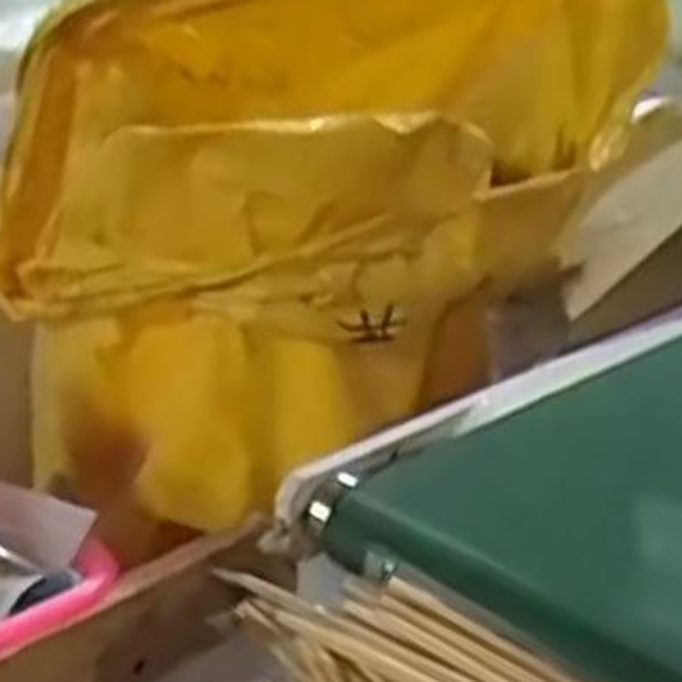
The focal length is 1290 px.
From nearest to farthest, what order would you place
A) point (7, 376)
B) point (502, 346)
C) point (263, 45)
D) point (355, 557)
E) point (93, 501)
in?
point (355, 557), point (93, 501), point (263, 45), point (7, 376), point (502, 346)

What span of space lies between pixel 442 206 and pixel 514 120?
0.263 metres

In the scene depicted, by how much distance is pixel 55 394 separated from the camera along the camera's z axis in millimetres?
860

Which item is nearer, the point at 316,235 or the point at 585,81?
the point at 316,235

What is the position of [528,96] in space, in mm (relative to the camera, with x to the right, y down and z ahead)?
(138, -177, 958)

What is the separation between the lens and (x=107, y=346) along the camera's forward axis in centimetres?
80.1

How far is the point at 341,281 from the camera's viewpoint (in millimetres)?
723

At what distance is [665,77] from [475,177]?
1180 mm

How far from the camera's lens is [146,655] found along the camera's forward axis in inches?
26.84

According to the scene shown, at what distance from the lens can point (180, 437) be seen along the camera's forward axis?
0.813 meters

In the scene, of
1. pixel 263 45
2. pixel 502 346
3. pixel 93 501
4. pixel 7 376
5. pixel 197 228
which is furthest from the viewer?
pixel 502 346

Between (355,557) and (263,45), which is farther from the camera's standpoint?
(263,45)

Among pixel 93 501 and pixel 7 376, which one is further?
pixel 7 376

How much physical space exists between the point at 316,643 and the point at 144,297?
0.248 metres

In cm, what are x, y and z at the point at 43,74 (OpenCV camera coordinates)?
(-19.4, -17.3, 87.5)

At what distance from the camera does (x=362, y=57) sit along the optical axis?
1000mm

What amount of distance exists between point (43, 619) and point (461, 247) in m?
0.312

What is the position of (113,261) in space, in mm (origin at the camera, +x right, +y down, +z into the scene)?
(-129, -45, 749)

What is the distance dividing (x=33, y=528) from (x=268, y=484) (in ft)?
0.482

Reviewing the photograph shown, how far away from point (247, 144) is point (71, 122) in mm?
238

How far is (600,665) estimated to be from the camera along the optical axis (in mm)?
537

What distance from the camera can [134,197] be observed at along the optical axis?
0.720 m

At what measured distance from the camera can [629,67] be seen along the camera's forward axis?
3.015ft
